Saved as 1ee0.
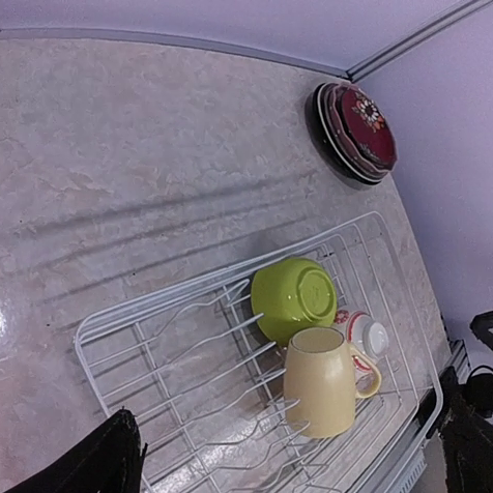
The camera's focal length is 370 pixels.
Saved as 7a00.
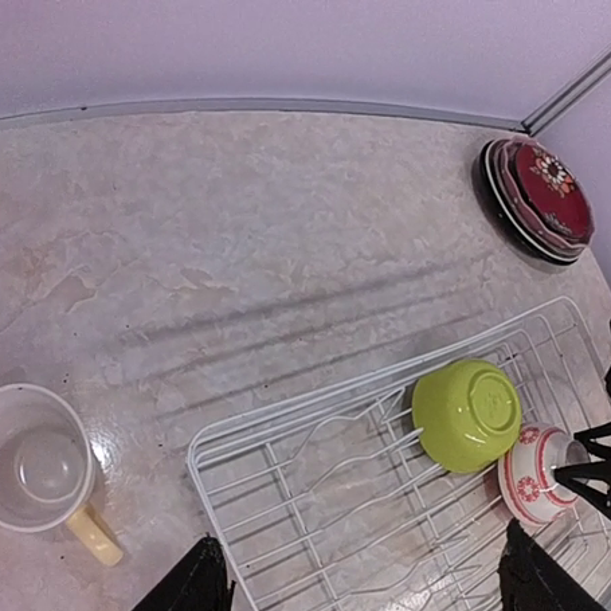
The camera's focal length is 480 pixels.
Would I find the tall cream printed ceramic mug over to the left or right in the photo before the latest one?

Right.

